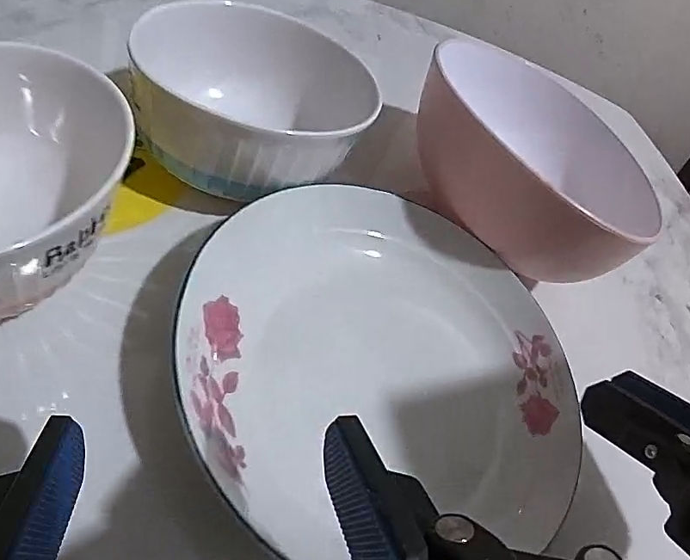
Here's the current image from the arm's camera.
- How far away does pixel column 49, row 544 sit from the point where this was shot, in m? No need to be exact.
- 0.08 metres
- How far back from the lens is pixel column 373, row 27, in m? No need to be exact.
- 0.46 metres
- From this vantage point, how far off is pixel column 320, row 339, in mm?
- 213 millimetres
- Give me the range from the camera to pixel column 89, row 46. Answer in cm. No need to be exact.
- 28 centimetres
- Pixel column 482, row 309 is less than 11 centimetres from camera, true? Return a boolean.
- false
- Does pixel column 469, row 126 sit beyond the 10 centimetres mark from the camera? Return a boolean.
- true
